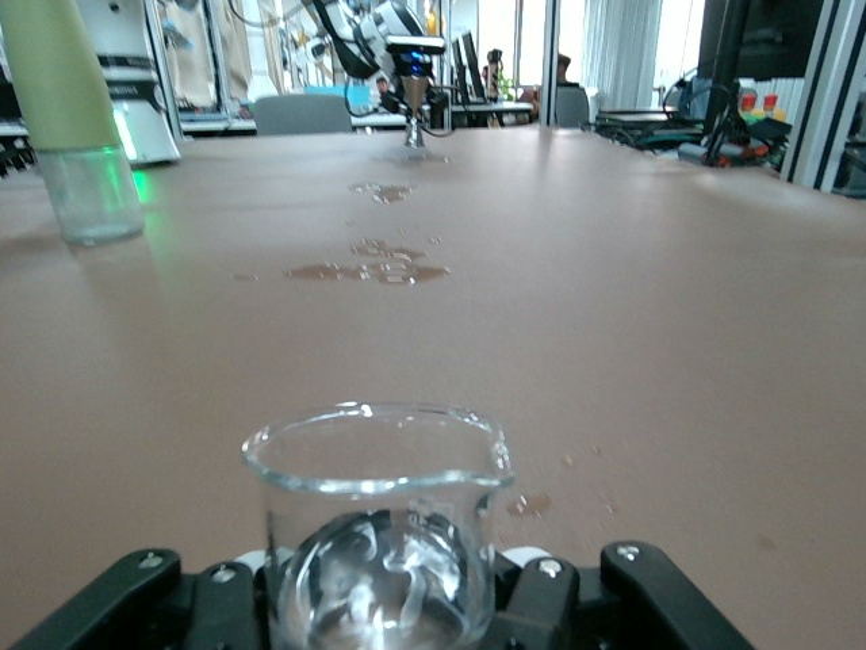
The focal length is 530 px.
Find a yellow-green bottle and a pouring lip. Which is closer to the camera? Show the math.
Yellow-green bottle: pixel (58, 80), depth ≈ 44.0 cm
Pouring lip: pixel (501, 477), depth ≈ 18.2 cm
Comparison: 18.2 < 44.0
Answer: pouring lip
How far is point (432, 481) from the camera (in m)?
0.184
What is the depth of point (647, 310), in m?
0.328
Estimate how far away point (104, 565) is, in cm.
16.0
